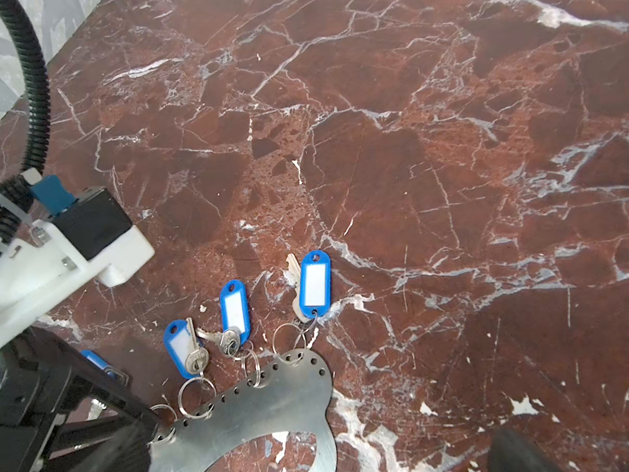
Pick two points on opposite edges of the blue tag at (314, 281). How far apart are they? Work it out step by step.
Real span ≈ 4.7 cm
Edge pixels: (314, 250), (314, 317)
Apparent span = 317 - 250 = 67 px
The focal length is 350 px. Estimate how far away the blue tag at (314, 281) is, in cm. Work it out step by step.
Depth = focal length × real span / apparent span = 350 × 4.7 / 67 = 24.6 cm
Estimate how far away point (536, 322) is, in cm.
20.2
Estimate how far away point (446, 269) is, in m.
0.23
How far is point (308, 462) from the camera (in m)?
0.21
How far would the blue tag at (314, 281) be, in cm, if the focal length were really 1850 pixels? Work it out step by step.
Depth = focal length × real span / apparent span = 1850 × 4.7 / 67 = 129.8 cm
